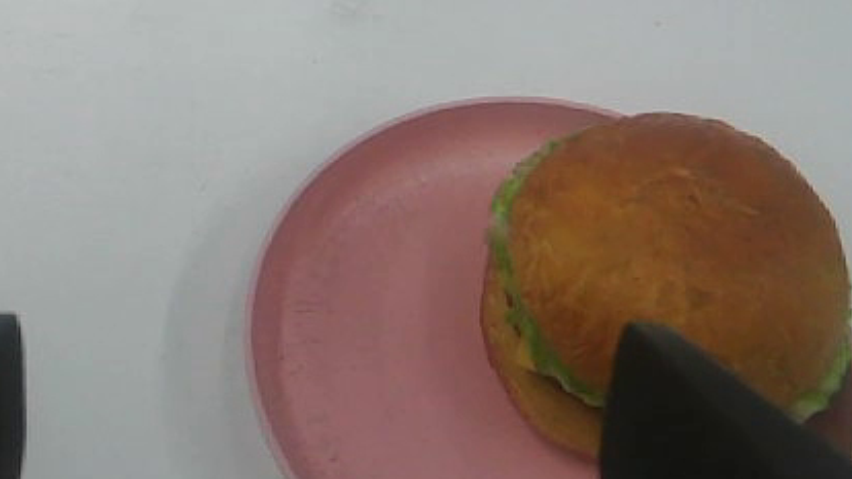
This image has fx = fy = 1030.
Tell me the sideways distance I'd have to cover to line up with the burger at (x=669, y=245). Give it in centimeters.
right: 9.7
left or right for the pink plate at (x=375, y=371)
right
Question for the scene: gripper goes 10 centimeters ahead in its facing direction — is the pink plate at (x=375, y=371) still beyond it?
yep
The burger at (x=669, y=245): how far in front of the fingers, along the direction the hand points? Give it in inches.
5.8
